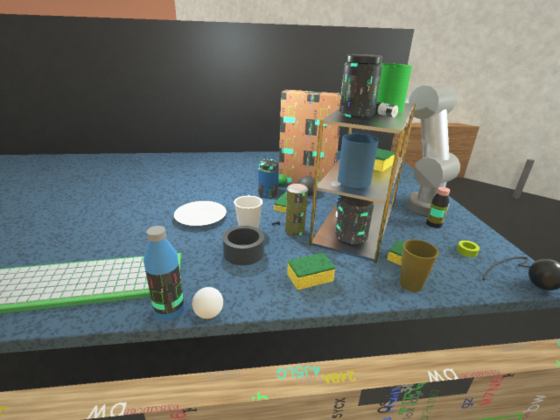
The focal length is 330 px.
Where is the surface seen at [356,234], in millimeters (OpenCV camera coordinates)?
(191, 62, 833)

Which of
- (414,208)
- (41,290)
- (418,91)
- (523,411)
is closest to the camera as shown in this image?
(523,411)

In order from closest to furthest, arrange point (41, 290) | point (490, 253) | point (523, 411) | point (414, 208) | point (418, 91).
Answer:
point (523, 411)
point (41, 290)
point (490, 253)
point (418, 91)
point (414, 208)

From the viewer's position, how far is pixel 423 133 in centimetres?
96.2

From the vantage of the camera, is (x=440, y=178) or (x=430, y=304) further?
(x=440, y=178)

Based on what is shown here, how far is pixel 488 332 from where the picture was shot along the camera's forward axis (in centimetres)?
157.7

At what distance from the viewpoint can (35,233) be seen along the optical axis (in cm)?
86.6

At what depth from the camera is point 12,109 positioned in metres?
1.297

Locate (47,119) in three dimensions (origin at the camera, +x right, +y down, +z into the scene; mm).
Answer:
(-926, -361, 1329)

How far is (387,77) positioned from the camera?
0.760 meters

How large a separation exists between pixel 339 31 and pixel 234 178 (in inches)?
28.26

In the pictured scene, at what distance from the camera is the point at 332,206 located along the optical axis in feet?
3.439

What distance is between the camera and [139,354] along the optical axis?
1.414m

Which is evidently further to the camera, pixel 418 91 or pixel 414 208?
pixel 414 208

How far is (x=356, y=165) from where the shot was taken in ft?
2.486

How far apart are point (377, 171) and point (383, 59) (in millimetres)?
752

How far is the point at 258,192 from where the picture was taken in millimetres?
1097

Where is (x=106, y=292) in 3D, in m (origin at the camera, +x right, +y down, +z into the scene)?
(-0.342, 0.163, 0.657)

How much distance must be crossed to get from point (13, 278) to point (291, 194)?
2.045ft

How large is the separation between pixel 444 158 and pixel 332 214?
1.164 ft

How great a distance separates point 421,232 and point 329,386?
82.6 centimetres

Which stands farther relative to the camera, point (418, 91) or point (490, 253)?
point (418, 91)

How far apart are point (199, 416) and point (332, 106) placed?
3.223 feet
